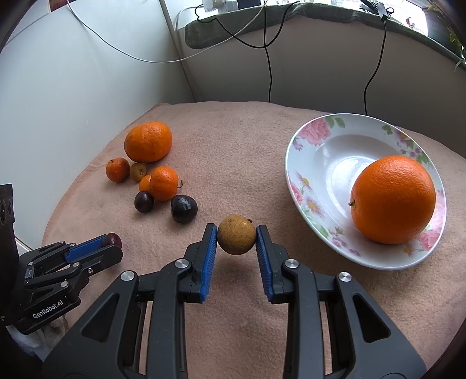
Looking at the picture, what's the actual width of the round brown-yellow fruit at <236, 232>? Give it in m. about 0.025 meters
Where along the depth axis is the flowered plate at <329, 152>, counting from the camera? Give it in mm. about 169 millimeters
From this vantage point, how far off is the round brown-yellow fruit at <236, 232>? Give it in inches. about 4.2 inches
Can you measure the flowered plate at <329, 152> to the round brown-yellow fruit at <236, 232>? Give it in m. about 0.132 meters
